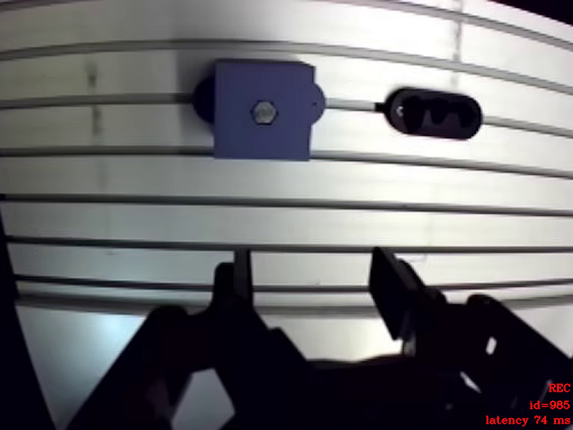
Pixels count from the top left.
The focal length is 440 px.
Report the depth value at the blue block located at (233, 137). From the look of it, the blue block located at (233, 137) is 32.9 cm from the camera.
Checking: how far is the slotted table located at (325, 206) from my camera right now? From the viewpoint of this photo, the slotted table located at (325, 206) is 44.4 cm away.
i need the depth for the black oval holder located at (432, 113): From where the picture was taken, the black oval holder located at (432, 113) is about 38.4 cm away.
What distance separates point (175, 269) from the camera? From where the picture was taken, point (175, 269) is about 44.9 cm away.
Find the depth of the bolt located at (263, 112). The bolt located at (263, 112) lies at roughly 32.6 cm from the camera.
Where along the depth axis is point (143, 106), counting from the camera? In camera coordinates, point (143, 106) has a depth of 37.9 cm.
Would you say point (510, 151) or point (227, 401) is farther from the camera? Of point (510, 151) and point (227, 401), the more distant from the viewpoint is point (227, 401).
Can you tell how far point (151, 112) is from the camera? The depth of point (151, 112) is 38.2 cm.
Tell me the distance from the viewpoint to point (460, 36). Point (460, 36) appears at a camera distance of 38.1 cm.
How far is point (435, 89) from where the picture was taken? The scene depth at point (435, 89) is 40.1 cm.
